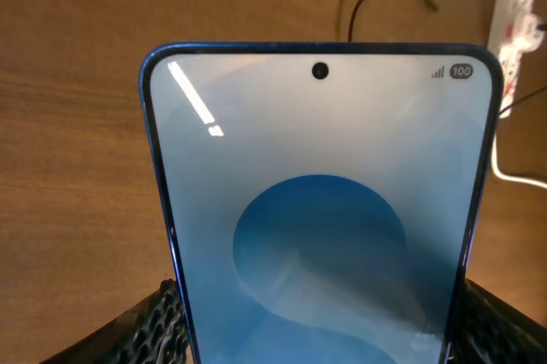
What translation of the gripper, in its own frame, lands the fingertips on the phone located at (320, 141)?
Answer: 0.000 m right; 0.049 m up; 0.002 m back
